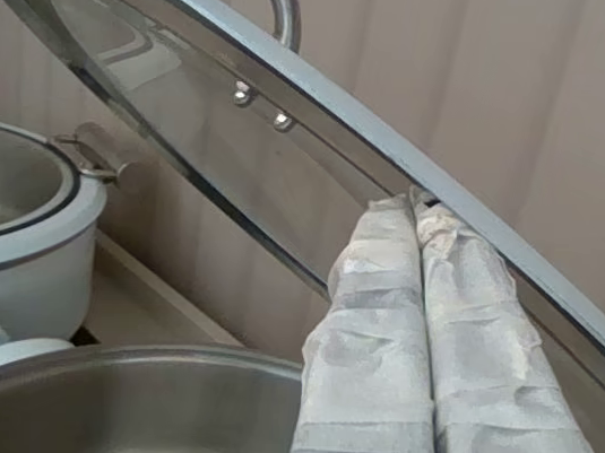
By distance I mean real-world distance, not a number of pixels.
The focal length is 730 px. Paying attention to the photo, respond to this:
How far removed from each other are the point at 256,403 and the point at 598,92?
10.53 inches

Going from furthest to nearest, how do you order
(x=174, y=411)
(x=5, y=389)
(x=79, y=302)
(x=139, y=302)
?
(x=139, y=302), (x=79, y=302), (x=174, y=411), (x=5, y=389)

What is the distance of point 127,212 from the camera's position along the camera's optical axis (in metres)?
0.764

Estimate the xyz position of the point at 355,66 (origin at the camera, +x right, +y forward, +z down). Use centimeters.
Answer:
(3.8, 50.4, -11.1)

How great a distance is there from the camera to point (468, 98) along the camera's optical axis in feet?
1.441

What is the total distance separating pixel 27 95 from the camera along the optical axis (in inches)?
35.46

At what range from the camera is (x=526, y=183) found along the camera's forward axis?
416 millimetres

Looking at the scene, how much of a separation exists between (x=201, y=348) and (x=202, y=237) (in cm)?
24.1

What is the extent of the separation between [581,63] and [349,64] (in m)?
0.172

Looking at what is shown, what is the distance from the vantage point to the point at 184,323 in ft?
2.142

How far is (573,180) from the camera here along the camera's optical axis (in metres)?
0.394

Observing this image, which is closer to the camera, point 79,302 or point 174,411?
point 174,411

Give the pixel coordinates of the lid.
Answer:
[174,93]

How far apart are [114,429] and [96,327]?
0.221m

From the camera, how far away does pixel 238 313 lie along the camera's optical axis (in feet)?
2.159

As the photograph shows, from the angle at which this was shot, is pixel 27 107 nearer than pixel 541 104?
No

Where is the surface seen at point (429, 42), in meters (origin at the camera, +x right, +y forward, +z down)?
(0.080, 0.456, -0.116)

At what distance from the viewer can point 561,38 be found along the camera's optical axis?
1.281 ft
